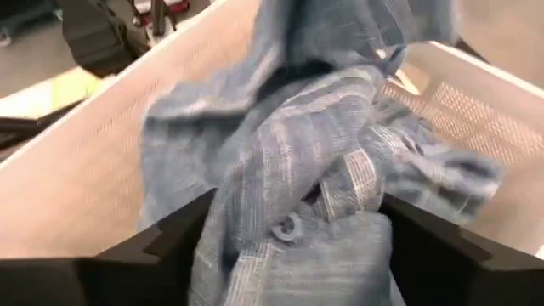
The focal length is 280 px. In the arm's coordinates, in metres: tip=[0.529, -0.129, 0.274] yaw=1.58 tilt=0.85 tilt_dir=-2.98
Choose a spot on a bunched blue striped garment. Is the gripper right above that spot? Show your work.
Bunched blue striped garment: at (307, 153)
Where the gripper would land: (300, 201)
Error right in the picture ~ 0.005 m
Error up in the picture ~ 0.007 m
Picture right, in the arm's axes = (cos(yaw), sin(yaw)) = (cos(1.58), sin(1.58)) = (-0.009, 1.000)
Picture up, in the arm's axes = (-sin(yaw), cos(yaw)) = (-1.000, -0.009)
Move = error right * picture right + error up * picture up = 0.005 * (-0.009, 1.000) + 0.007 * (-1.000, -0.009) = (-0.007, 0.005) m
New position = tip + move = (0.529, -0.129) + (-0.007, 0.005) = (0.522, -0.124) m
Distance to move = sqrt((-0.007)**2 + 0.005**2) = 0.009 m
Lined up (within 0.02 m)? 0.009 < 0.02, so yes
